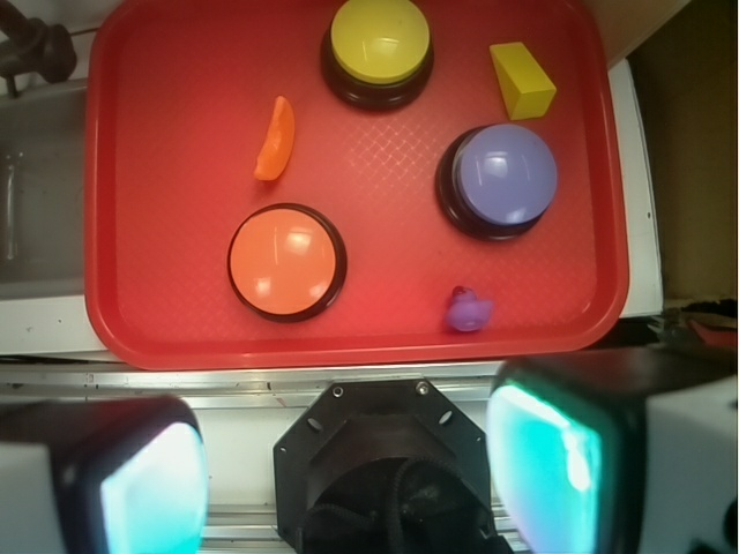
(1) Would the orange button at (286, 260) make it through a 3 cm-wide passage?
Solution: Nope
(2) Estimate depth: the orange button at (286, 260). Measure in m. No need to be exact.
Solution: Somewhere near 0.26 m.
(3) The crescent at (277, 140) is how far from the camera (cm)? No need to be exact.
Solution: Roughly 27 cm from the viewpoint.
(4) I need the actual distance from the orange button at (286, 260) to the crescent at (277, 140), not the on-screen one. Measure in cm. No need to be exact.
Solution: approx 9 cm
